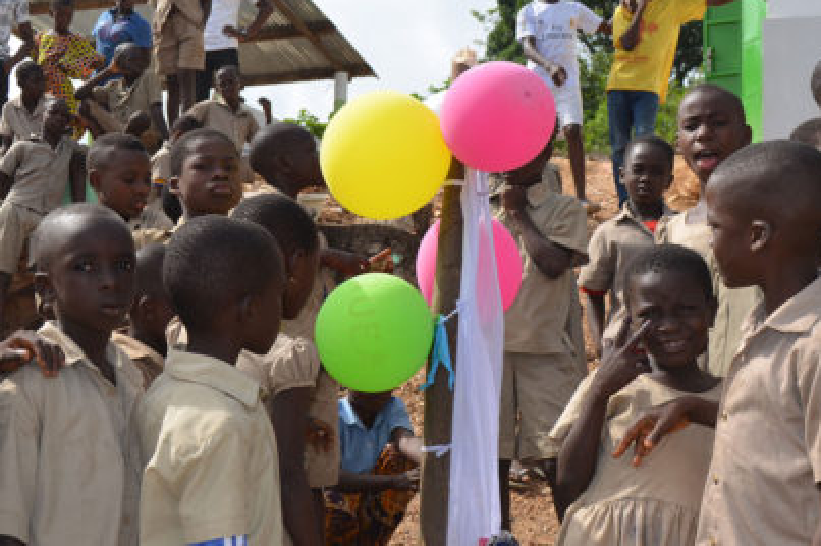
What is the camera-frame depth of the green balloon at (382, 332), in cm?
275.0
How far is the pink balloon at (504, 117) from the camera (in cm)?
279.9
